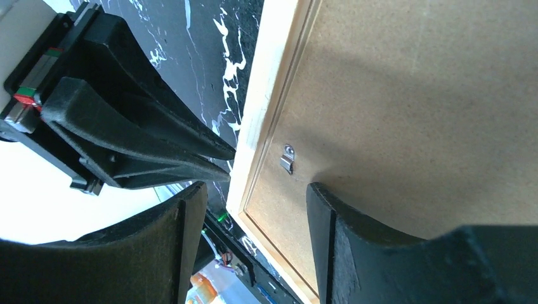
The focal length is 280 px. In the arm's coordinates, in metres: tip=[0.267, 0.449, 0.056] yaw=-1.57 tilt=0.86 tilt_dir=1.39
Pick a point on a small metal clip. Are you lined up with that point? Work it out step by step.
Small metal clip: pixel (287, 158)
Spot straight below the gripper: (285, 167)
Gap right in the picture ≈ 0.001 m
Gap up in the picture ≈ 0.008 m
Picture right, in the arm's axes = (cos(yaw), sin(yaw)) = (cos(-1.57), sin(-1.57)) = (0.001, -1.000)
Picture up, in the arm's axes = (-sin(yaw), cos(yaw)) = (1.000, 0.001)
Move = gap right × picture right + gap up × picture up = 0.001 × (0.001, -1.000) + 0.008 × (1.000, 0.001) = (0.008, -0.001) m
Target = tip + move = (0.267, 0.449) + (0.008, -0.001) = (0.275, 0.448) m
Length of the move = √(0.008² + (-0.001)²) = 0.008 m
Lined up (within 0.02 m)? 0.008 < 0.02, so yes
